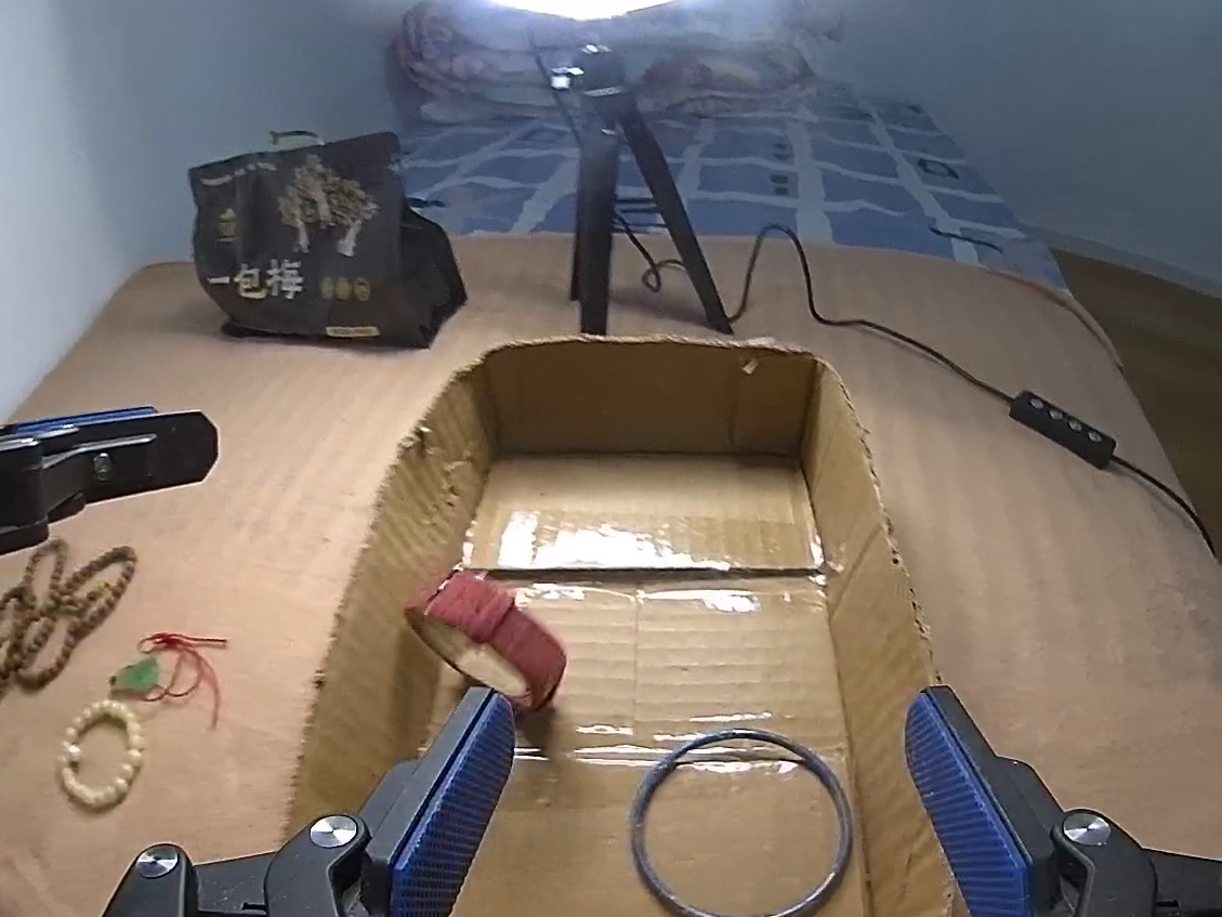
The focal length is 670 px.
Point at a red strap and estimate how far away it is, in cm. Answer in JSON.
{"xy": [473, 604], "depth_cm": 19.3}
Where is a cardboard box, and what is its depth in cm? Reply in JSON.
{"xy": [678, 501], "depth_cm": 30.1}
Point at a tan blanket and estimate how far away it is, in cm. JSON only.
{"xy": [1087, 624], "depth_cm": 26.6}
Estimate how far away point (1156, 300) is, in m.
1.346
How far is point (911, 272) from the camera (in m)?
0.510
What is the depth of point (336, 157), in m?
0.325
